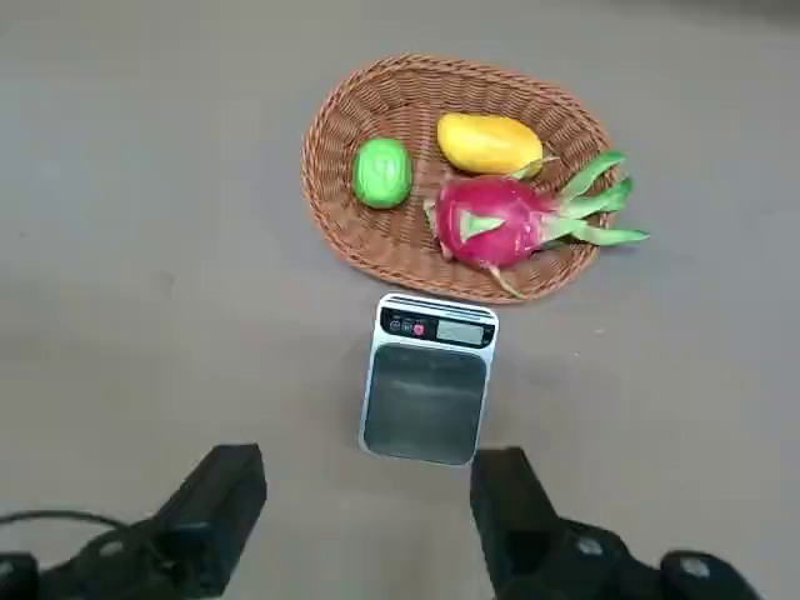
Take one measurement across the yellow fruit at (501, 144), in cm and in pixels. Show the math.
Physical size ≈ 11.2 cm
Edges: (438, 140), (541, 148)
Size in the image = √((541 − 438)² + (148 − 140)²) = 103 px
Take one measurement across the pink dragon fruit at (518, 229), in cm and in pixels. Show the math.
Physical size ≈ 19.8 cm
Edges: (443, 252), (625, 197)
Size in the image = √((625 − 443)² + (252 − 197)²) = 190 px
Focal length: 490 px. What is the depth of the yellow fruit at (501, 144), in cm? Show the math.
Depth = focal length × physical size / size in the image = 490 × 11.2 / 103 = 53.3 cm
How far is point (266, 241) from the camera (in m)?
0.604
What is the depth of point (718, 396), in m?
0.610
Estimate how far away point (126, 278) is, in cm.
61.3
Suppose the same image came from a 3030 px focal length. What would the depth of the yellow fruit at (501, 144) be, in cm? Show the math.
Depth = focal length × physical size / size in the image = 3030 × 11.2 / 103 = 329.5 cm
